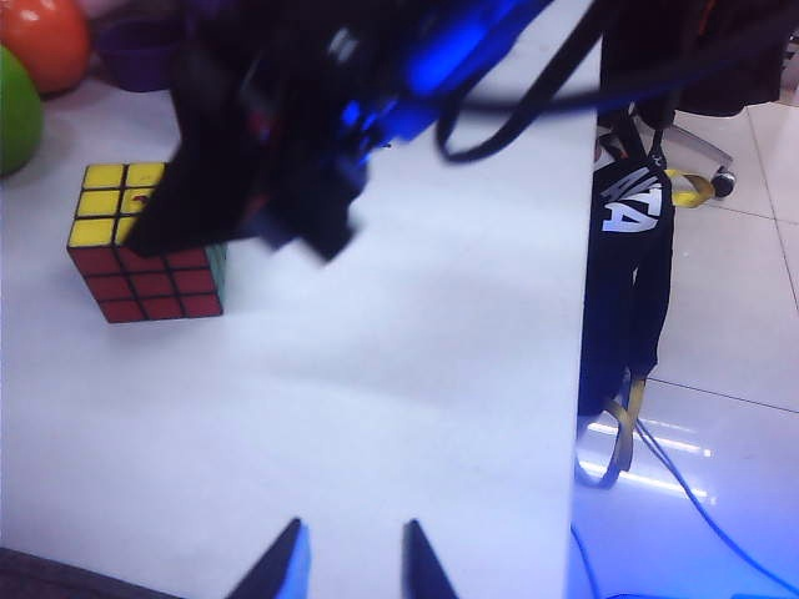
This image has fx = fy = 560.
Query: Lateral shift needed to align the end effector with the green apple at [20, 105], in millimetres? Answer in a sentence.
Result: Measured sideways from the fingers, the position of the green apple at [20, 105] is 219 mm left.
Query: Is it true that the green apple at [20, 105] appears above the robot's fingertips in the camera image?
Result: Yes.
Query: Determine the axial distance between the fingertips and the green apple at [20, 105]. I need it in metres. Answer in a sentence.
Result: Projected onto the approach axis, the distance from the fingertips to the green apple at [20, 105] comes to 0.276 m.
